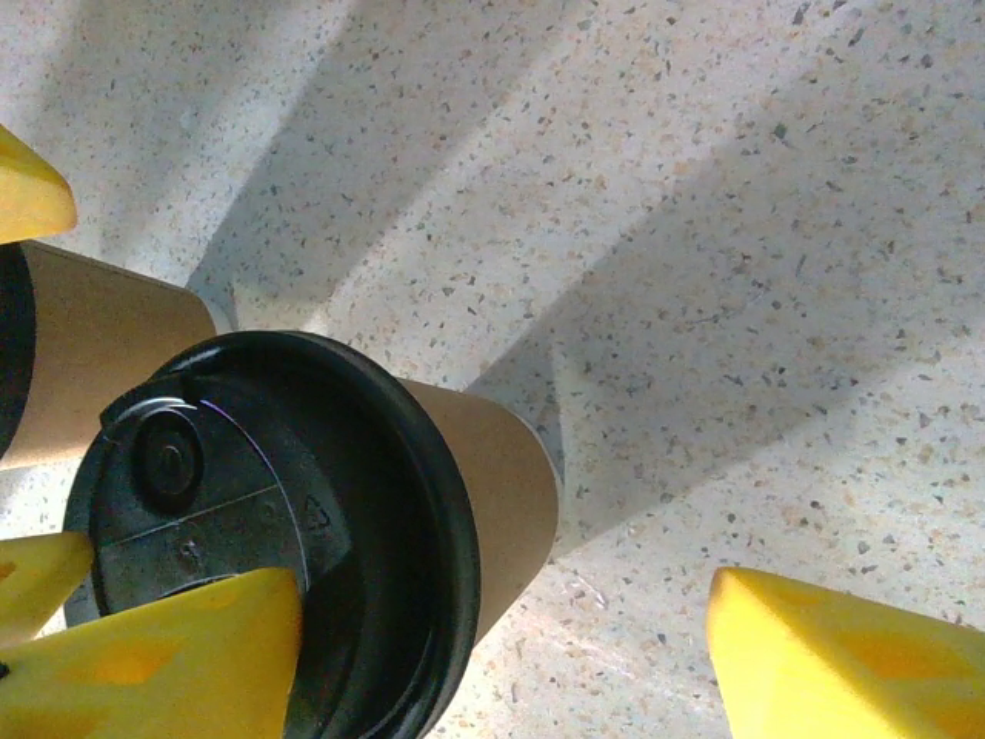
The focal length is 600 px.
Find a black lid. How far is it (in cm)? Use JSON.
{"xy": [271, 447], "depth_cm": 9.7}
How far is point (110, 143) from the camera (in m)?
0.302
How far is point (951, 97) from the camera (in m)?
0.145
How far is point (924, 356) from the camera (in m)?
0.145
